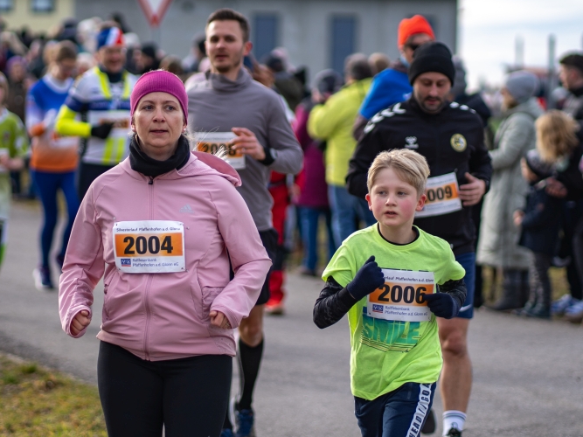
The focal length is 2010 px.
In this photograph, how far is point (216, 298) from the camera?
24.7ft

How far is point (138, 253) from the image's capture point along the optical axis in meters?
7.56

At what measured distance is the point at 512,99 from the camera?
19.3 meters

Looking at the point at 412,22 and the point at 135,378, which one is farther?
the point at 412,22

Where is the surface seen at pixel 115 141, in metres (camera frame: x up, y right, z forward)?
(0.67, -1.53, 17.43)

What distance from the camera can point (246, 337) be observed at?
11.0 meters

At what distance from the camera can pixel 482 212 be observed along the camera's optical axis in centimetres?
2020

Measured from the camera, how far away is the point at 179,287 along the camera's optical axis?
24.7ft

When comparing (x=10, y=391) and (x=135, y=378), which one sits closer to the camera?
(x=135, y=378)

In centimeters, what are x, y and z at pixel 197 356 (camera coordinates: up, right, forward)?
(-52, -36, 757)

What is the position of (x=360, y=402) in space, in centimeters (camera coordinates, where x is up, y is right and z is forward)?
(-79, 30, 864)

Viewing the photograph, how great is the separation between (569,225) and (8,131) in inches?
212

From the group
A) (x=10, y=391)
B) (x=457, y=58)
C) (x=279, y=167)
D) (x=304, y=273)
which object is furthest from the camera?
(x=304, y=273)

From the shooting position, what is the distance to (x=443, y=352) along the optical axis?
1080cm

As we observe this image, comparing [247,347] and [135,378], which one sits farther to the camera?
[247,347]

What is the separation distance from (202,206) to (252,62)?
6.76 meters

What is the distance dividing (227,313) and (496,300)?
13.3 meters

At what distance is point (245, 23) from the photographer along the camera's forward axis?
36.4 ft

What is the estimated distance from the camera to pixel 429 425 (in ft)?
38.5

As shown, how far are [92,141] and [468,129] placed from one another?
23.8ft

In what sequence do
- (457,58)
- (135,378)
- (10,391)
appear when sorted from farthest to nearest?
(457,58) > (10,391) > (135,378)

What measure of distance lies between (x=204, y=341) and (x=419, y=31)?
5151 mm

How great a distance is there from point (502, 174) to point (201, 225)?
39.8ft
